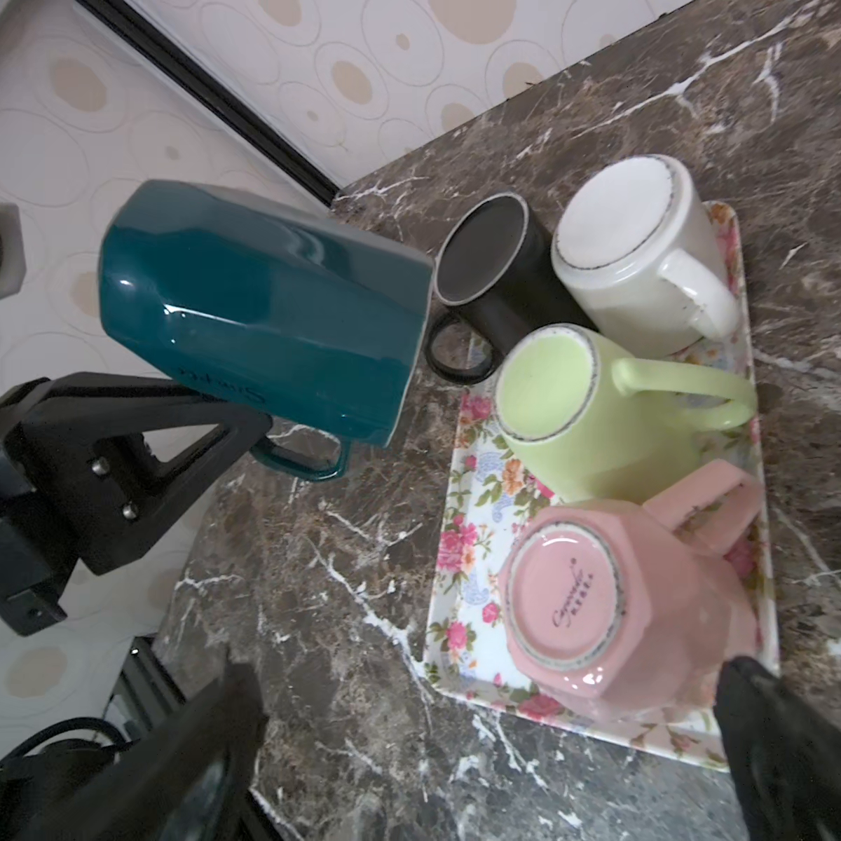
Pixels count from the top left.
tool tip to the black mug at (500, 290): 22 cm.
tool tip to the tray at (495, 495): 25 cm.
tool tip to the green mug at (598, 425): 13 cm.
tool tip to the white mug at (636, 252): 21 cm.
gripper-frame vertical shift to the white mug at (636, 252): Up 5 cm.
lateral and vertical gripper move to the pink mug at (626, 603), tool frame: Right 4 cm / down 3 cm.
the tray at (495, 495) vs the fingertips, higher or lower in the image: Higher.
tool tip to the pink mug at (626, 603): 7 cm.
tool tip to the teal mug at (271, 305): 14 cm.
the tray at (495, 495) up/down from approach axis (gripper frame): Down 11 cm.
